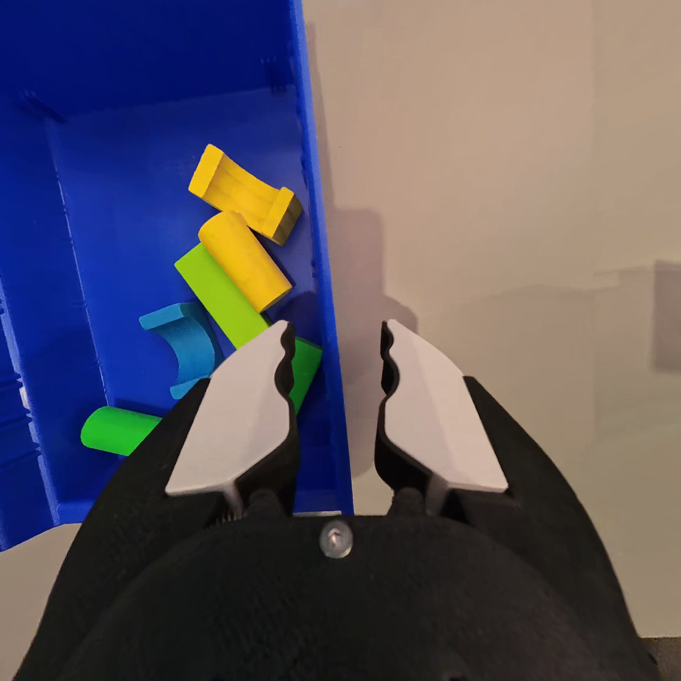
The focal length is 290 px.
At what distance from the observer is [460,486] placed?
0.062 metres

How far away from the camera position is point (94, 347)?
0.219 m

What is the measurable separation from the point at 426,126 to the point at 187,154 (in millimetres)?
165

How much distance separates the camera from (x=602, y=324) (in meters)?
0.206

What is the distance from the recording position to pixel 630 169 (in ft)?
0.632

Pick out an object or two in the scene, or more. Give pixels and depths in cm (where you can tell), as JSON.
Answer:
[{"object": "yellow cylinder", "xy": [245, 259], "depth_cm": 17.0}, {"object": "yellow arch block", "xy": [243, 191], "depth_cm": 18.0}, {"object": "counter", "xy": [516, 184], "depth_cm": 19.6}, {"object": "blue bin", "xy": [324, 331]}]

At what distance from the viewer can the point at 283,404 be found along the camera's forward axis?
0.274ft

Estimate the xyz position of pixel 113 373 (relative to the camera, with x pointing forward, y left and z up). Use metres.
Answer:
(0.224, 0.178, -0.026)

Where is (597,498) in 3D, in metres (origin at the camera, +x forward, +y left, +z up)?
(0.225, -0.202, -0.124)

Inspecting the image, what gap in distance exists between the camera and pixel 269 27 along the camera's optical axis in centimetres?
15.4

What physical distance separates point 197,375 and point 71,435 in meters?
0.097

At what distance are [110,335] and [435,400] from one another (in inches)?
9.68

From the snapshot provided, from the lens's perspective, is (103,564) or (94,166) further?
(94,166)

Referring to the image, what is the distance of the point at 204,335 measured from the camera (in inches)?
8.06

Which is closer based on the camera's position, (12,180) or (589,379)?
(12,180)

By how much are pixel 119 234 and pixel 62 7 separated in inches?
4.41

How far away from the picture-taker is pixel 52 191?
0.195m
